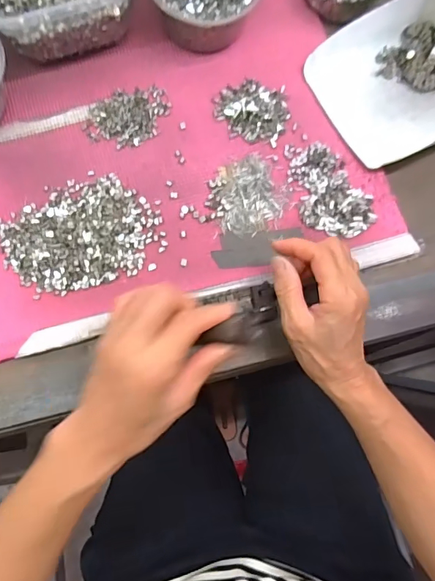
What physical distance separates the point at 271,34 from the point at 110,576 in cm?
61.9

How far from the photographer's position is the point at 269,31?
49.5 cm

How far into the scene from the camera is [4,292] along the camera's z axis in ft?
1.294

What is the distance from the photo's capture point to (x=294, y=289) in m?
0.364

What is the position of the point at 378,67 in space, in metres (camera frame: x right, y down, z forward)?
(0.168, -0.234, 0.496)

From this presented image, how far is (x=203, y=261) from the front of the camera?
0.419 m

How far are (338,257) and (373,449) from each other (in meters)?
0.161

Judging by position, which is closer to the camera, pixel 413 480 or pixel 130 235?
pixel 413 480

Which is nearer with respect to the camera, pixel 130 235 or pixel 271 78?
pixel 130 235

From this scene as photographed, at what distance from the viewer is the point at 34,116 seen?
45.4 cm

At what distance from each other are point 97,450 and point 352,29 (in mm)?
473

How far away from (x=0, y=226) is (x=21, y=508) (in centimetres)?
25.9

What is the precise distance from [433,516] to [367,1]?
1.621ft

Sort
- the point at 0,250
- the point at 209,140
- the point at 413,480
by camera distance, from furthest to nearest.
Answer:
the point at 209,140
the point at 0,250
the point at 413,480

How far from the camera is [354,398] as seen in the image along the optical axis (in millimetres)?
361

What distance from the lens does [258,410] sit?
0.589m

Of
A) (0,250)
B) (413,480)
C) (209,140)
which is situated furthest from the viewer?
(209,140)

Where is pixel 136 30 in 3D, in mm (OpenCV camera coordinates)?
(-88, -277, 483)

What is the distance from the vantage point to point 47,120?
1.483 feet

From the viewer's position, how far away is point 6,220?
1.359ft

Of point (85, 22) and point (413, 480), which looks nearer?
point (413, 480)

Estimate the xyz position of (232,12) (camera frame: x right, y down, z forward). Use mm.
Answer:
(13, -267, 445)

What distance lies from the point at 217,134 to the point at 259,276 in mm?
156
